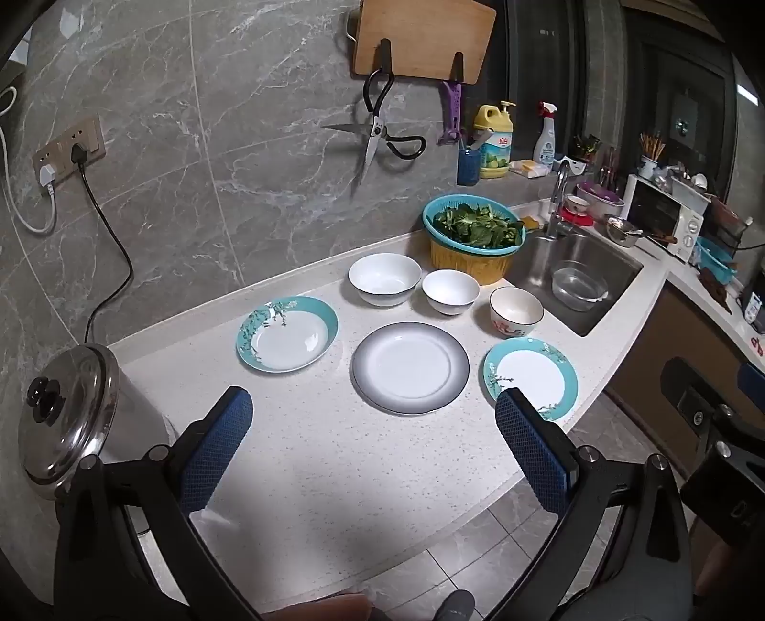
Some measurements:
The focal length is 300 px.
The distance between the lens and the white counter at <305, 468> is 41.8 cm.
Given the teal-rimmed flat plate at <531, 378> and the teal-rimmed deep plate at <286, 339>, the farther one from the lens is the teal-rimmed deep plate.
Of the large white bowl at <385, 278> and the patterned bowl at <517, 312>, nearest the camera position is the patterned bowl.
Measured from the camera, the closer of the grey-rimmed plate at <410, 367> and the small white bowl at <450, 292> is the grey-rimmed plate.
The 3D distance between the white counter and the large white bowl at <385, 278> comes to 45.5 cm.
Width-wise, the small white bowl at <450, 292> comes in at 11.6 cm.
